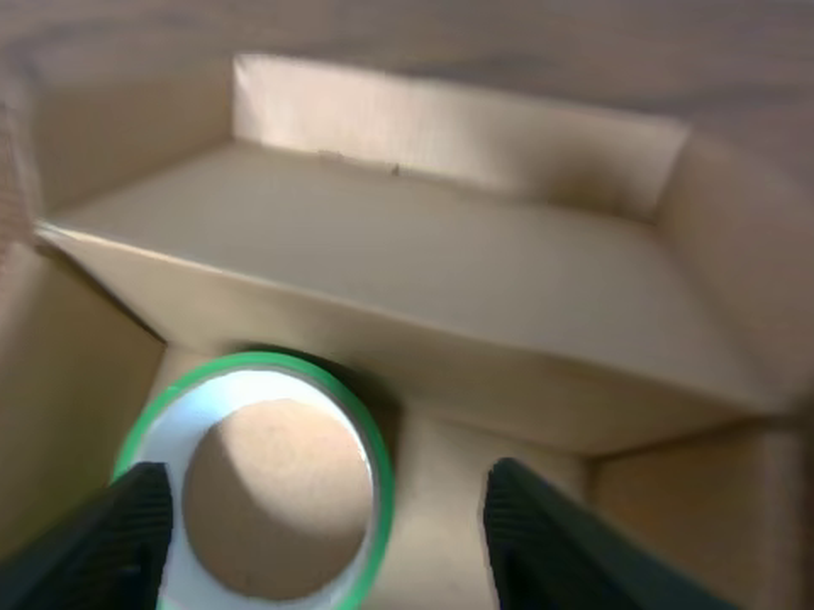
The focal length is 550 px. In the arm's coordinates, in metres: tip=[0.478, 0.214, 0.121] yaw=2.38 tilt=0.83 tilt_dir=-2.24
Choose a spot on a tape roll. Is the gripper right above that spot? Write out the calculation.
Tape roll: pixel (250, 378)
Spot straight below the gripper: (359, 519)
Offset right in the image ~ -0.037 m
Offset up in the image ~ 0.048 m
Image right, in the arm's axes = (cos(yaw), sin(yaw)) = (cos(2.38), sin(2.38)) = (-0.724, 0.690)
Image up, in the arm's axes = (-sin(yaw), cos(yaw)) = (-0.690, -0.724)
Move = offset right * image right + offset up * image up = -0.037 * (-0.724, 0.690) + 0.048 * (-0.690, -0.724) = (-0.006, -0.060) m
Goal = tip + move = (0.478, 0.214) + (-0.006, -0.060) = (0.472, 0.154) m
Distance to move = sqrt((-0.006)**2 + (-0.060)**2) = 0.060 m
Lined up (within 0.02 m)? 0.060 >= 0.02, so no
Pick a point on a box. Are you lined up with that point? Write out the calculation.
Box: pixel (592, 290)
Spot straight below the gripper: (359, 519)
Offset right in the image ~ 0.075 m
Offset up in the image ~ 0.063 m
Image right, in the arm's axes = (cos(yaw), sin(yaw)) = (cos(2.38), sin(2.38)) = (-0.724, 0.690)
Image up, in the arm's axes = (-sin(yaw), cos(yaw)) = (-0.690, -0.724)
Move = offset right * image right + offset up * image up = 0.075 * (-0.724, 0.690) + 0.063 * (-0.690, -0.724) = (-0.098, 0.006) m
Goal = tip + move = (0.478, 0.214) + (-0.098, 0.006) = (0.380, 0.220) m
Distance to move = sqrt((-0.098)**2 + 0.006**2) = 0.098 m
Lined up (within 0.02 m)? 0.098 >= 0.02, so no
